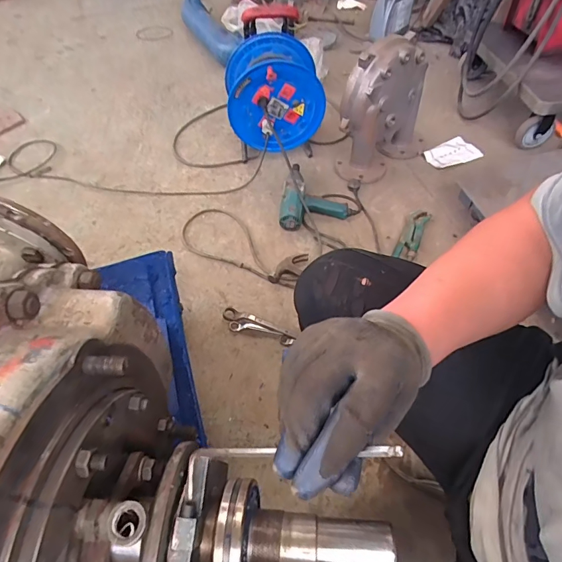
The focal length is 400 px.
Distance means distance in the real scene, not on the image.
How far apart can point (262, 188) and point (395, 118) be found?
1.550ft

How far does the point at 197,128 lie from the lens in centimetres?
156.0

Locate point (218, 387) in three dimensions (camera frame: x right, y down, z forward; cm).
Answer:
(-14.5, 24.7, 93.0)

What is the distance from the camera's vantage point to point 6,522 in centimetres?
24.9

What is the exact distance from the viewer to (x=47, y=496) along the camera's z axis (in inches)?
10.71

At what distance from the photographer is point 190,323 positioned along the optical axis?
1023mm

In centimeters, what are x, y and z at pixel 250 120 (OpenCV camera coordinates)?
(-9.4, -50.2, 125.1)

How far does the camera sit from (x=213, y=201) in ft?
4.233

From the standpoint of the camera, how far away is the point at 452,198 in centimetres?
126.0

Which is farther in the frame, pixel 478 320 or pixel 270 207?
pixel 270 207

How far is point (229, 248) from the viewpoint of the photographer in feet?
3.845

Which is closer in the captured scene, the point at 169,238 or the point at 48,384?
the point at 48,384

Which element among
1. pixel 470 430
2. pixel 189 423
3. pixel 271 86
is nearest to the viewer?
pixel 470 430

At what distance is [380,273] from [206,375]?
58.8 centimetres

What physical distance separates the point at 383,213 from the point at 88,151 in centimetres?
107.9

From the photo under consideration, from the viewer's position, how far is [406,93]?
1239mm

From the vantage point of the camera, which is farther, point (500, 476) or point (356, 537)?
point (500, 476)

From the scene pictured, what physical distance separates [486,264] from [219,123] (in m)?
1.382

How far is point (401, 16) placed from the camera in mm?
1912

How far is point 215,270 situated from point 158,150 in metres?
0.614

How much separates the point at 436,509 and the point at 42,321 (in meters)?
0.747

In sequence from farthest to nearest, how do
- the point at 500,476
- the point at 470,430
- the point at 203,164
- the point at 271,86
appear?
the point at 203,164
the point at 271,86
the point at 470,430
the point at 500,476

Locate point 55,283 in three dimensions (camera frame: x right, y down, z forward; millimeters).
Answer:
(-234, 2, 416)
